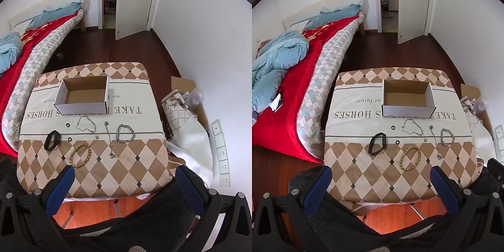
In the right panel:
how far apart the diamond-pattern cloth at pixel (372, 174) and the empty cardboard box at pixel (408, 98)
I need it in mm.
That's roughly 317 mm.

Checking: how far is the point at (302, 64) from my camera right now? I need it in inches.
Estimated at 22.3 in.

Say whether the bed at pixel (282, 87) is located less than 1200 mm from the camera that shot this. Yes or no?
Yes

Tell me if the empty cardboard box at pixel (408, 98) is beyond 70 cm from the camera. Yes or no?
No

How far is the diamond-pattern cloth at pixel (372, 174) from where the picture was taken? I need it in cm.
34.8 cm or so.

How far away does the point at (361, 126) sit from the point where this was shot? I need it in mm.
I'd say 421 mm.

